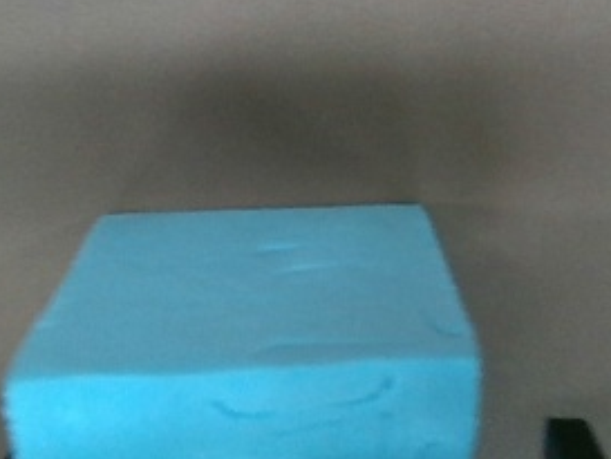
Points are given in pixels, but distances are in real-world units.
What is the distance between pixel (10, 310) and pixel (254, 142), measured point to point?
Looks like 5.7 centimeters.

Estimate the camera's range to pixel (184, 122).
15.7 centimeters, roughly.

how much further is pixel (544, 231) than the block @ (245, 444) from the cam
I'd say 5.3 centimeters.

